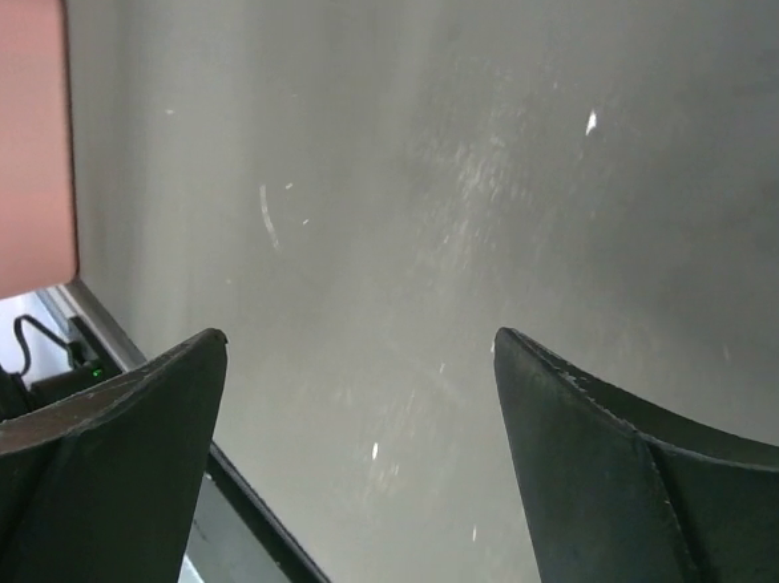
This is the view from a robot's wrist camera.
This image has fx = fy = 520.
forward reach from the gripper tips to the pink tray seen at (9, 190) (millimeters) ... 261
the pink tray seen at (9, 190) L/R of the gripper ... left
